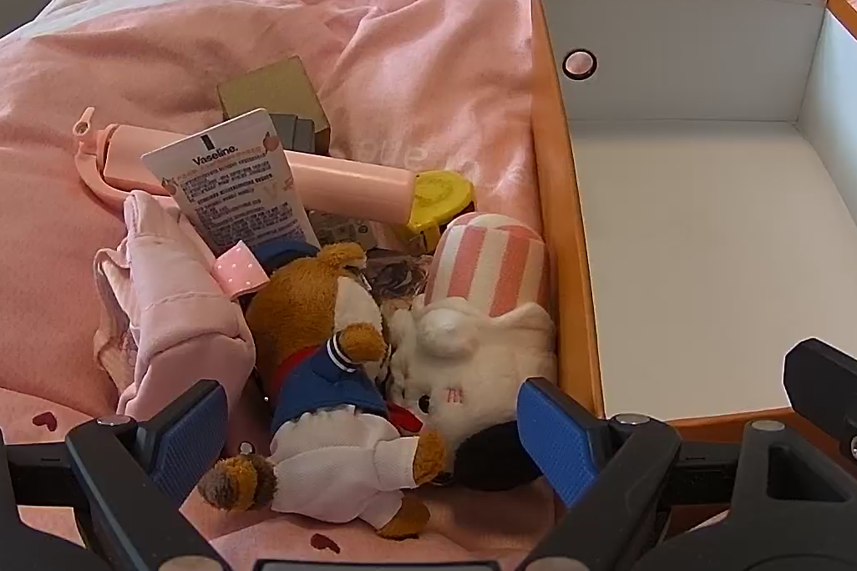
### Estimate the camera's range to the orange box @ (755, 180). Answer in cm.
About 35.4 cm.

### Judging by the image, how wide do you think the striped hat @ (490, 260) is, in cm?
About 5.0 cm.

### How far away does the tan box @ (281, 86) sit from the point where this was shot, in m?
About 0.391 m.

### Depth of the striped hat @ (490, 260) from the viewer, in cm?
About 25.7 cm.

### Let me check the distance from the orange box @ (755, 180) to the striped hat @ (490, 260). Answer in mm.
About 230 mm.

